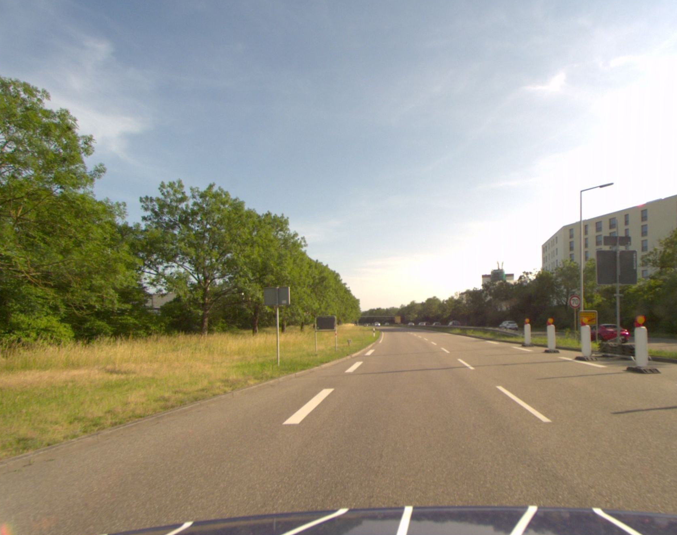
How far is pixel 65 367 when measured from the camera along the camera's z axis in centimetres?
1271

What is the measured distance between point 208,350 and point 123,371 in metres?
7.34

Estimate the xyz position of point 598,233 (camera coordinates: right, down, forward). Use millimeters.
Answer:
(55023, -7710, 70262)

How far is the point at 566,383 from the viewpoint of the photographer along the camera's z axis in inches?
308

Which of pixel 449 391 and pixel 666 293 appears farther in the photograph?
pixel 666 293

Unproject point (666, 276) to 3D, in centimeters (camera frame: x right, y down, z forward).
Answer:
(2934, 45, 2811)

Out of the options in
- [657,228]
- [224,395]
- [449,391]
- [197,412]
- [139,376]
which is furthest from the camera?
[657,228]

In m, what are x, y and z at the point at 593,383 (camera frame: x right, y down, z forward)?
(6.13, 2.73, 7.54)

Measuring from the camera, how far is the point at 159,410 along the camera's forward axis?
292 inches

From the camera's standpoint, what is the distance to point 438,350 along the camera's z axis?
18.3 m

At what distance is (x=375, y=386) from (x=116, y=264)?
1054 centimetres

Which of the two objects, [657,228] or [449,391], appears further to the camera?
[657,228]

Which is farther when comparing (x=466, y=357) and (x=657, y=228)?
(x=657, y=228)

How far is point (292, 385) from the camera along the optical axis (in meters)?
10.3

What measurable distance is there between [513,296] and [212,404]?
57.8 metres

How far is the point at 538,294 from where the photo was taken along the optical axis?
158ft

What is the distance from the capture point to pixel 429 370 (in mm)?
11522

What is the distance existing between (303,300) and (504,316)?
176 feet

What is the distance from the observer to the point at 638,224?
62.6 meters

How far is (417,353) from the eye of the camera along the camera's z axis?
1758cm

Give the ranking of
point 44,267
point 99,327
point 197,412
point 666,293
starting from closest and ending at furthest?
point 197,412, point 44,267, point 99,327, point 666,293

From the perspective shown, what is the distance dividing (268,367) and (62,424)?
22.1 ft

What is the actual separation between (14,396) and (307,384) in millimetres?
6358
